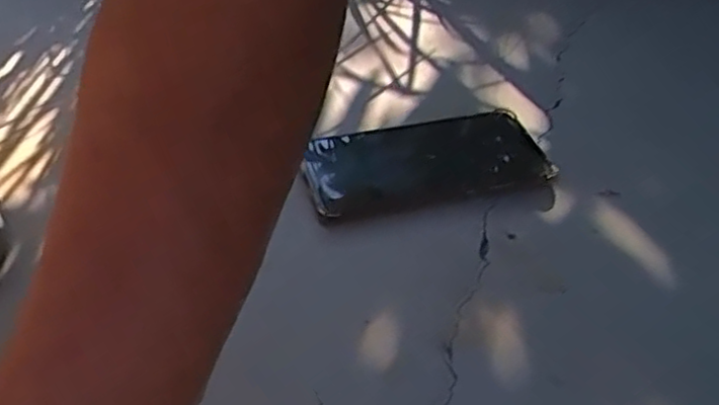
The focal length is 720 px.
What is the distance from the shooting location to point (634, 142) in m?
0.49

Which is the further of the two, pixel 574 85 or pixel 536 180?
pixel 574 85

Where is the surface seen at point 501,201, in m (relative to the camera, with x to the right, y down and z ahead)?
(0.090, 0.000, 0.451)

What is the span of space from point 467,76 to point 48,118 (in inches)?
11.99

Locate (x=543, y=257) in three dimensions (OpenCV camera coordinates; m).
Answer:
(0.107, 0.032, 0.417)

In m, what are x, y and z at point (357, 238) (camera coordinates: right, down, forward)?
(-0.001, 0.021, 0.426)

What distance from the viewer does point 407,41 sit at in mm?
580

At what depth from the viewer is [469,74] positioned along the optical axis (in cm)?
54.7

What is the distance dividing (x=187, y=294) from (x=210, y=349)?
18 mm

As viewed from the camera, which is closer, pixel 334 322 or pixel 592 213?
pixel 334 322

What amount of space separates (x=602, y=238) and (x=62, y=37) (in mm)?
436

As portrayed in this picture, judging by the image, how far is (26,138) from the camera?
1.582 ft

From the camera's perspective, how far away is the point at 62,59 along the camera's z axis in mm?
551

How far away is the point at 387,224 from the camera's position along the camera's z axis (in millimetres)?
438

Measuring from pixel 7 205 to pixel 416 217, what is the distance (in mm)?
250

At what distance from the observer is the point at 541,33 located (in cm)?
61.9

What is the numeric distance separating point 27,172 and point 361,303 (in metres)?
0.23

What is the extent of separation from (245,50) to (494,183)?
263mm

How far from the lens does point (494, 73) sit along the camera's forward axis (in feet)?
1.80

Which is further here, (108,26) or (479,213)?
(479,213)

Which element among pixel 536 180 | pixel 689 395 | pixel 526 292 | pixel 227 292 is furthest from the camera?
pixel 536 180

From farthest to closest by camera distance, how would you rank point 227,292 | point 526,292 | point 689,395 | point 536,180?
point 536,180
point 526,292
point 689,395
point 227,292

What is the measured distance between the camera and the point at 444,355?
14.50 inches
